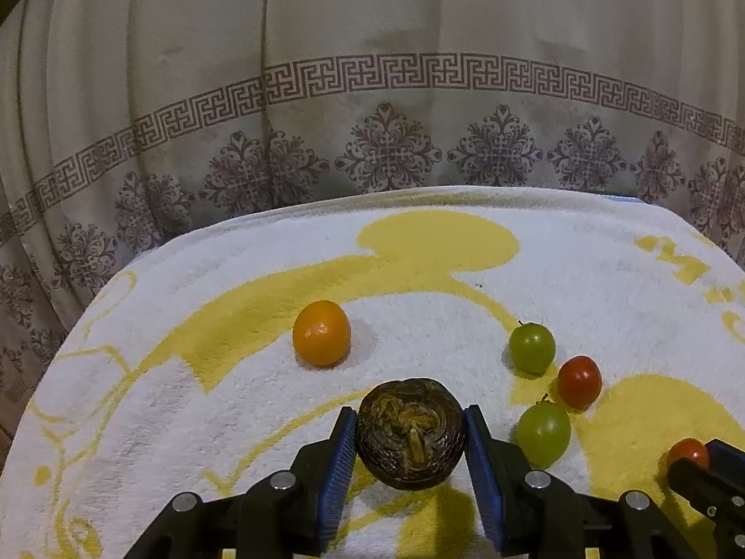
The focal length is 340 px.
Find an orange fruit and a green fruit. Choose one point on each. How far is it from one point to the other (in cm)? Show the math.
Orange fruit: at (320, 334), depth ~ 19.5 cm
Green fruit: at (531, 341), depth ~ 18.7 cm
Gap in the image plane ~ 12.3 cm
Depth gap = 19.5 - 18.7 = 0.8 cm
Straight-line distance = sqrt(gap in the image plane**2 + depth gap**2) = sqrt(12.3**2 + 0.8**2) = 12.3 cm
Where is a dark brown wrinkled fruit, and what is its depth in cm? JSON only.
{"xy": [408, 428], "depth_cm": 10.3}
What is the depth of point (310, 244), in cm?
31.4
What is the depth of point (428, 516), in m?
0.138
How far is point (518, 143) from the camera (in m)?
0.412
